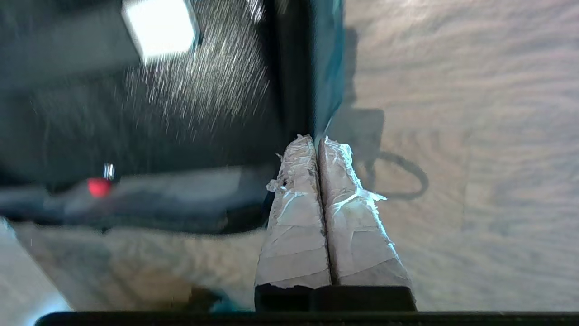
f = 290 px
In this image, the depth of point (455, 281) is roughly 34.4cm.
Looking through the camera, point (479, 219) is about 29.5cm away.
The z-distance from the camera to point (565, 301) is 32.1cm.
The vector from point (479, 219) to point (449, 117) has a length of 12.0cm.
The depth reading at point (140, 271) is 48.3cm.
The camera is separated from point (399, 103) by 25.9cm.
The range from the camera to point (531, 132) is 24.4cm.
